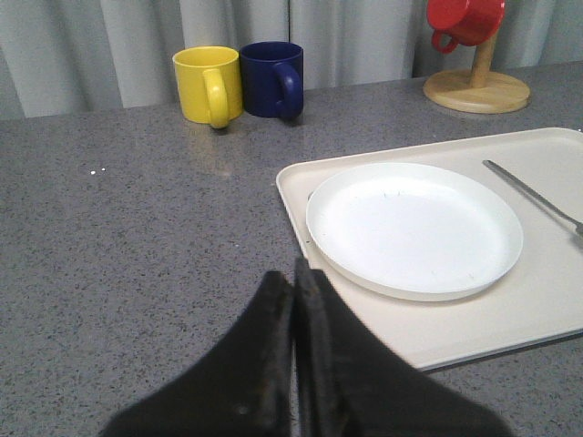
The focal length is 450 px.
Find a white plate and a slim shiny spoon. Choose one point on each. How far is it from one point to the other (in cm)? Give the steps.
White plate: at (412, 231), depth: about 40.6 cm
Slim shiny spoon: at (490, 164), depth: about 49.8 cm
Difference across the image: about 13.0 cm
Depth difference = 49.8 - 40.6 = 9.2 cm
Total distance = sqrt(difference across the image^2 + depth difference^2) = sqrt(13.0^2 + 9.2^2) = 15.9 cm
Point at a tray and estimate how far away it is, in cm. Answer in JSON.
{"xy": [533, 307], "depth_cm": 33.5}
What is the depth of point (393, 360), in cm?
7.5
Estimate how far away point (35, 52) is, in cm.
60.5
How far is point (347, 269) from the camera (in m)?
0.35
